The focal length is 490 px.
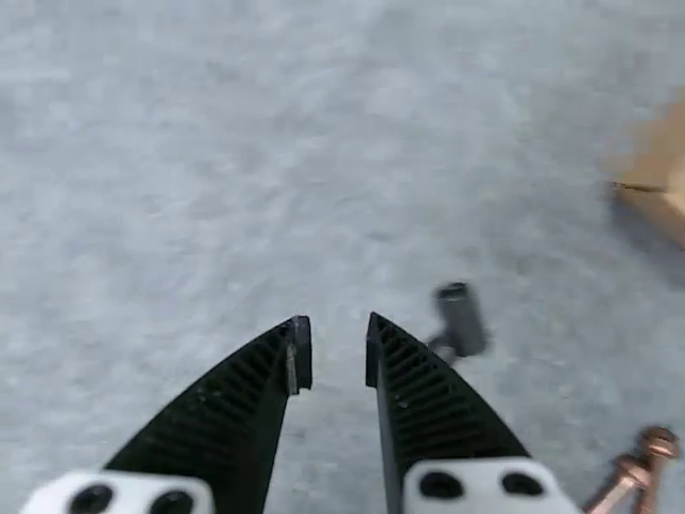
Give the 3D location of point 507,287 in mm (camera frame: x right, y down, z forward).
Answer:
(91, 18, 248)

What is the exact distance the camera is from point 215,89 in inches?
8.58

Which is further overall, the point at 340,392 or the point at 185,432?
the point at 340,392

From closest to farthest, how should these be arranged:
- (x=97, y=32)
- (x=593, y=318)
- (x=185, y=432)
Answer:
(x=185, y=432), (x=97, y=32), (x=593, y=318)

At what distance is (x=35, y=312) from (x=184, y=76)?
0.132 meters

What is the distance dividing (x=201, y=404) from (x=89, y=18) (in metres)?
0.188

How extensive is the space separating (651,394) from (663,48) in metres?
0.178

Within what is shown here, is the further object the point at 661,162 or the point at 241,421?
the point at 661,162

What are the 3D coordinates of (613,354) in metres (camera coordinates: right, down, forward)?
(0.151, 0.055, 0.259)

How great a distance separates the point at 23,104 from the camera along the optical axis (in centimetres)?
21.4

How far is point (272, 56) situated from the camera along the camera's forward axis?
216 millimetres

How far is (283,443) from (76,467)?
106 millimetres

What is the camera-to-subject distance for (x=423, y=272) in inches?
9.53

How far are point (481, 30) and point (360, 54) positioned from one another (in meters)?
0.056

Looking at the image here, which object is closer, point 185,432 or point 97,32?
point 185,432

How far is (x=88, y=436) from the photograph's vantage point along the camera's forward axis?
0.249 meters

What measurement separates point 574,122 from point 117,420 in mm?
268

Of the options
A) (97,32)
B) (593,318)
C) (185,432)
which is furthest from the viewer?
(593,318)

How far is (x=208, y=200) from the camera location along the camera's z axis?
22.8cm

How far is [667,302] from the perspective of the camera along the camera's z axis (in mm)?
255

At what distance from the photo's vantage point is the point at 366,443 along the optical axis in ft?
0.858

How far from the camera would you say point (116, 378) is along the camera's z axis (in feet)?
0.796

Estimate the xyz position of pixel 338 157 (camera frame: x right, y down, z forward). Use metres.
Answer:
(0.005, -0.044, 0.227)
